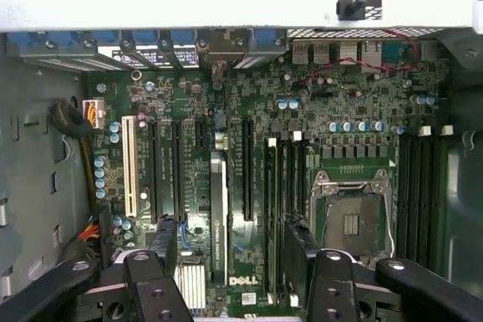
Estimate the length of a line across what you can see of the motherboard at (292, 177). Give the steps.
Real span: about 28.4 cm
Edge pixels: (97, 197), (414, 165)
Apparent span = sqrt((414 - 97)^2 + (197 - 165)^2) = 319 px
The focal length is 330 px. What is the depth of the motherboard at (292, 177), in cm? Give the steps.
Distance from the camera = focal length * real span / apparent span = 330 * 28.4 / 319 = 29.4 cm
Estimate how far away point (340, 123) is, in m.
0.293
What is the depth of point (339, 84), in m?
0.292
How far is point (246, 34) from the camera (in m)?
0.177
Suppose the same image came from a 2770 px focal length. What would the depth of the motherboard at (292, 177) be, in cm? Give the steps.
Distance from the camera = focal length * real span / apparent span = 2770 * 28.4 / 319 = 246.6 cm
